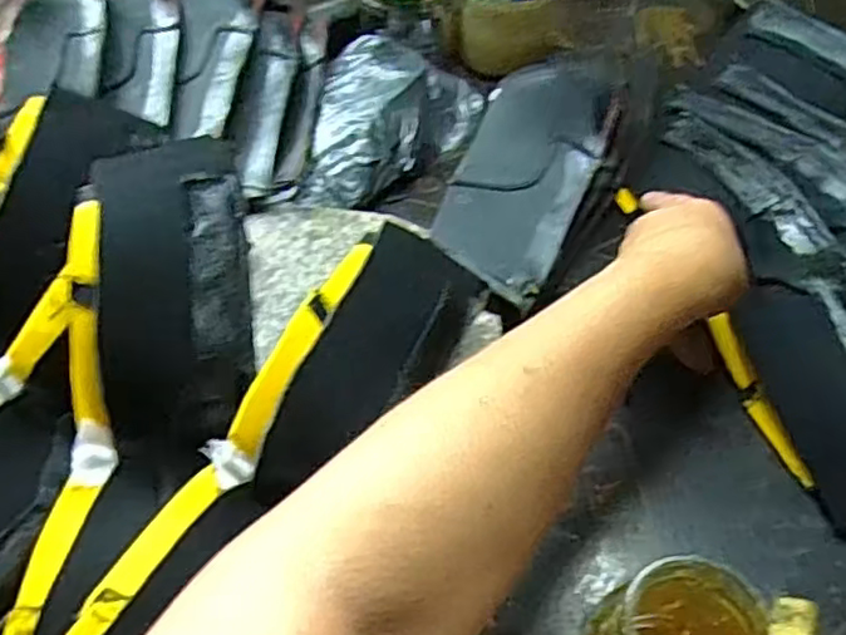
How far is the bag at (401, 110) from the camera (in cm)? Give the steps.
Edges: (389, 34), (345, 208)
True span ≈ 13.2 cm
Span in the image = √((389 − 345)² + (208 − 34)²) = 179 px
Focal length ≈ 760 px
Depth = focal length × true span ÷ span in the image = 760 × 13.2 ÷ 179 = 56.0 cm
